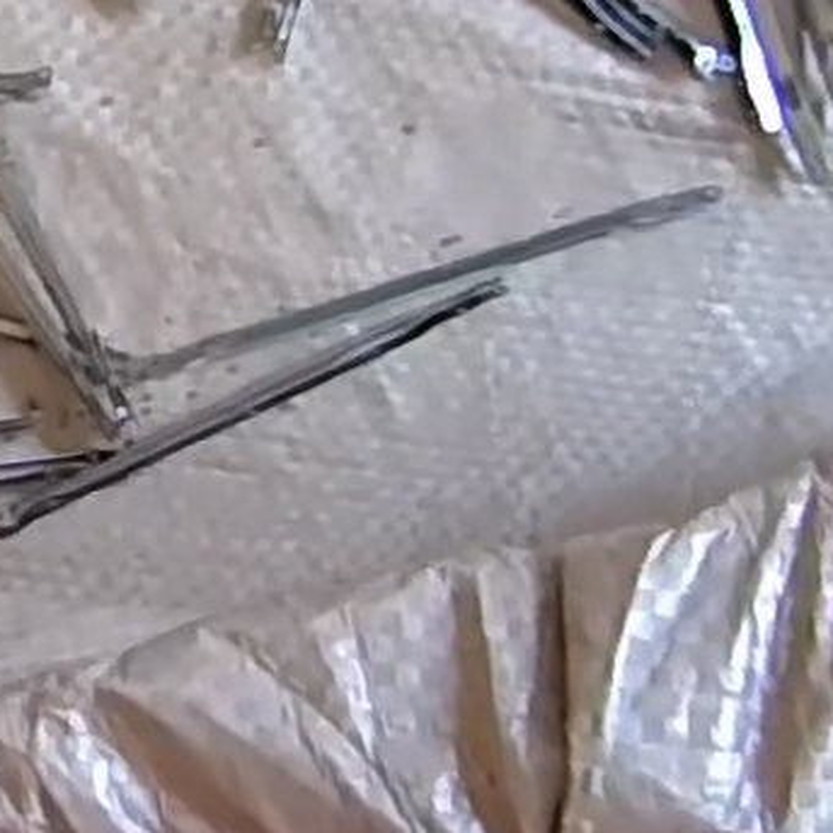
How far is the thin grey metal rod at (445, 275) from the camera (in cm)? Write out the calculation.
Opposite edges: (116, 370), (720, 198)
Actual span: about 13.8 cm
Apparent span = sqrt((720 - 116)^2 + (370 - 198)^2) = 628 px
Focal length: about 1460 px
Depth = focal length * actual span / apparent span = 1460 * 13.8 / 628 = 32.1 cm
